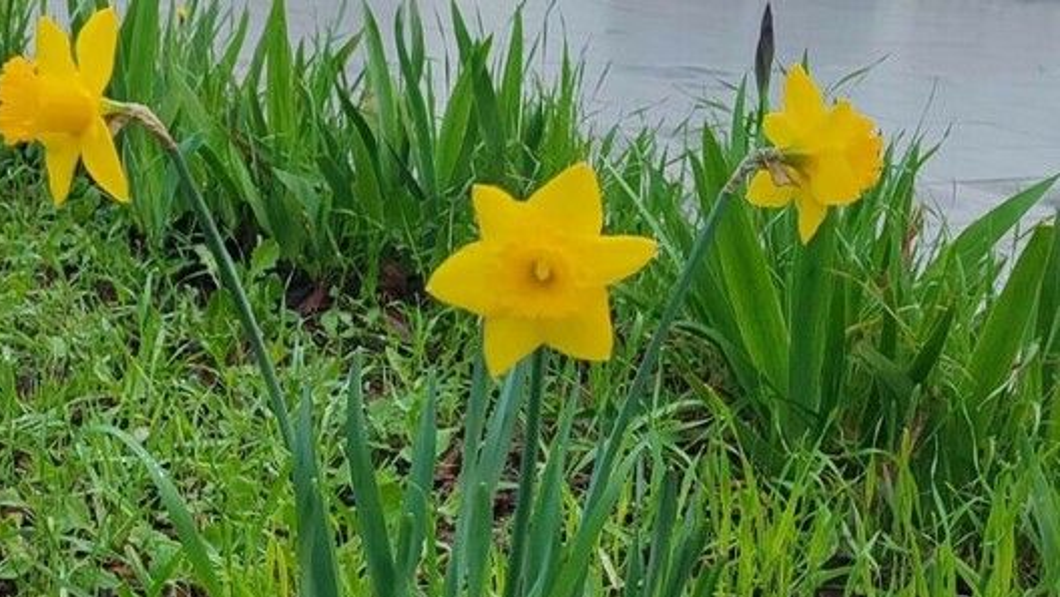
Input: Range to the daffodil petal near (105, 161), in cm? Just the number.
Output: 94.3
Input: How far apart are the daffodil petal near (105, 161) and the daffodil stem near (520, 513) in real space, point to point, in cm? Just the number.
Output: 22.9
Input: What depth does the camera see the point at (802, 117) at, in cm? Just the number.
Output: 95.3
